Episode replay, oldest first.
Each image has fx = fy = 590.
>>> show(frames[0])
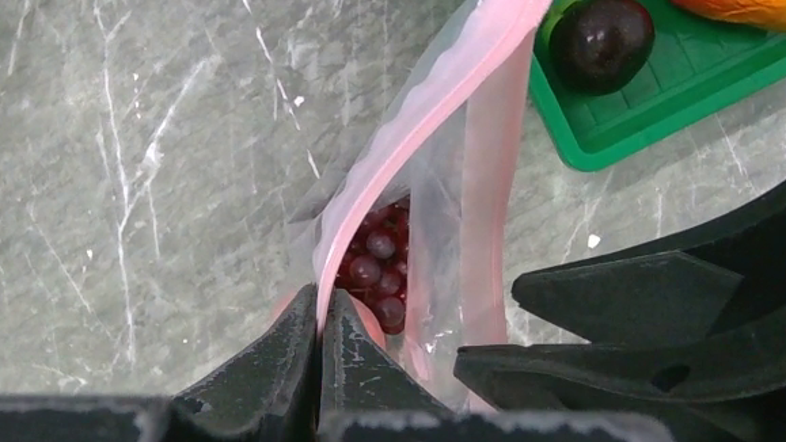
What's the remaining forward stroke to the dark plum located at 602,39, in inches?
The gripper's remaining advance to be level with the dark plum located at 602,39 is 9.6 inches.
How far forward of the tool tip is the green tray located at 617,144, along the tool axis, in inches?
Along the tool axis, the green tray located at 617,144 sits beyond the tool tip by 7.7 inches.
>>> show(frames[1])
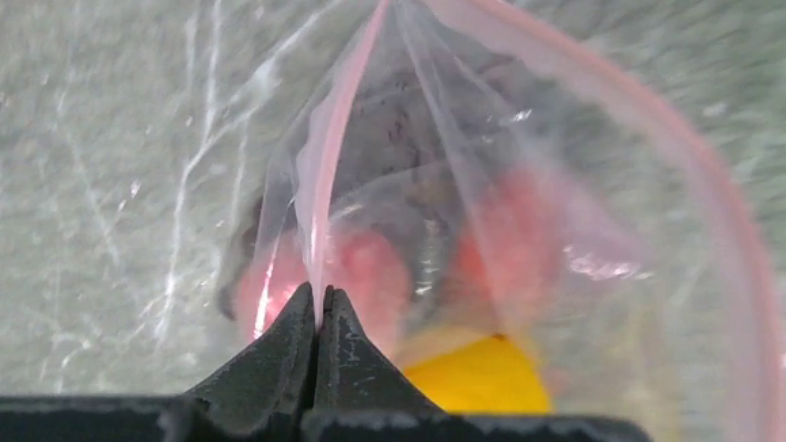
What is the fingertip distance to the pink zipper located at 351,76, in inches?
Measured at the fingertips, my distance to the pink zipper located at 351,76 is 6.8 inches.
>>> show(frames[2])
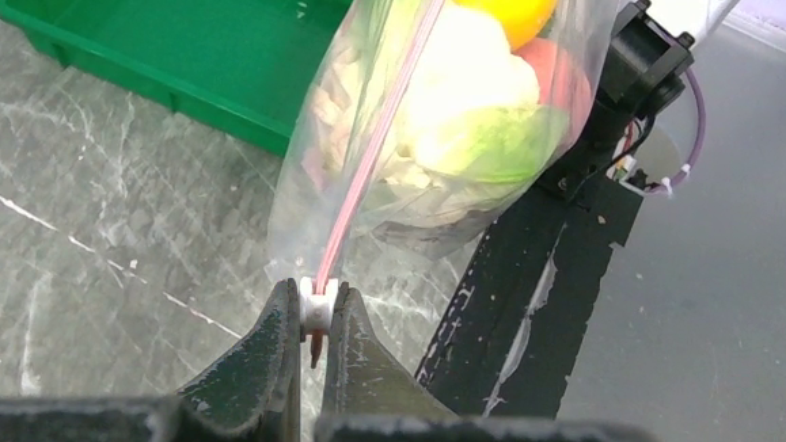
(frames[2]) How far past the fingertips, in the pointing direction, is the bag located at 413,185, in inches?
The forward offset of the bag located at 413,185 from the gripper's fingertips along the tool axis is 3.5 inches.
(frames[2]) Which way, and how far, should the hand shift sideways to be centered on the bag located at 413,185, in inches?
Laterally, the bag located at 413,185 lies away from the gripper tips by 1.3 inches right.
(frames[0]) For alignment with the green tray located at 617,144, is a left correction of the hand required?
No.
